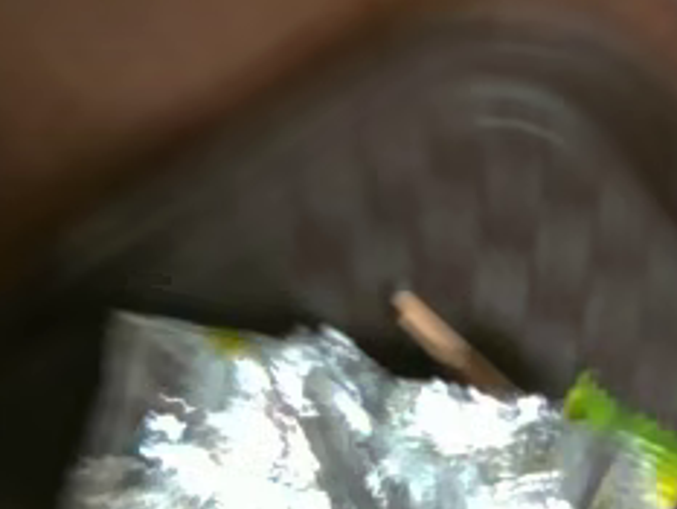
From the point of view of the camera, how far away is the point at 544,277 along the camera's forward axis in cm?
20.2

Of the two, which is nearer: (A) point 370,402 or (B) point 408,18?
(A) point 370,402

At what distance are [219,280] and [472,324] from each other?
52 mm

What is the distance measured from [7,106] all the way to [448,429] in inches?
4.27

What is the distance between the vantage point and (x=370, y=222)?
0.197 metres

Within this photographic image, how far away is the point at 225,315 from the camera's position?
18.5 cm

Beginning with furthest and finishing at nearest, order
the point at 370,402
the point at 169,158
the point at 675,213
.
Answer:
the point at 675,213, the point at 169,158, the point at 370,402

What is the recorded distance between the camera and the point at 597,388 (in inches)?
7.77

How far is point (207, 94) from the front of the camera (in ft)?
0.653

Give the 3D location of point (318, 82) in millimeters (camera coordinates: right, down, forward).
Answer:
(-5, -35, 202)

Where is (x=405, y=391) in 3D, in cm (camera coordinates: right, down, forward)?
(1.1, 2.4, 16.6)

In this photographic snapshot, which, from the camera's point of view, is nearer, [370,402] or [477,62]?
[370,402]

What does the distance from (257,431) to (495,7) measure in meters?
0.112

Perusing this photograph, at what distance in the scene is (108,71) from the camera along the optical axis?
19.6 centimetres

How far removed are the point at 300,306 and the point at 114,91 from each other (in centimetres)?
5.9

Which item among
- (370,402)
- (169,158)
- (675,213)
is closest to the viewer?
(370,402)

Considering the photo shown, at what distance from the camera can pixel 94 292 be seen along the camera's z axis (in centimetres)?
18.0

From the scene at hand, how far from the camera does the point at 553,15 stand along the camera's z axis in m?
0.219

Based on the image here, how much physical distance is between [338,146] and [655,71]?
7.5cm

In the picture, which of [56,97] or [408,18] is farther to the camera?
[408,18]

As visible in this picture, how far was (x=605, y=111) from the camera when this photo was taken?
0.702 feet

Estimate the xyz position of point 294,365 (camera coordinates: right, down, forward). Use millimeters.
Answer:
(-8, 19, 164)

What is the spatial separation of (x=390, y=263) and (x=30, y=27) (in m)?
0.089
